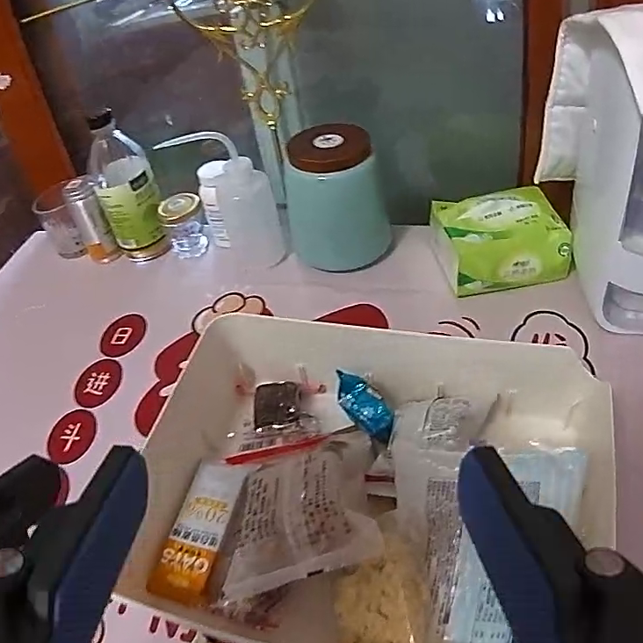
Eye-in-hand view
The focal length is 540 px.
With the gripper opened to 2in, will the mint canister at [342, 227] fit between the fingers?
no
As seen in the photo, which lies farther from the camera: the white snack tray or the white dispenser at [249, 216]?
the white dispenser
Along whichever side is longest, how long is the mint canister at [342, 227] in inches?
6.1in
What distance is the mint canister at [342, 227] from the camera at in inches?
21.1in
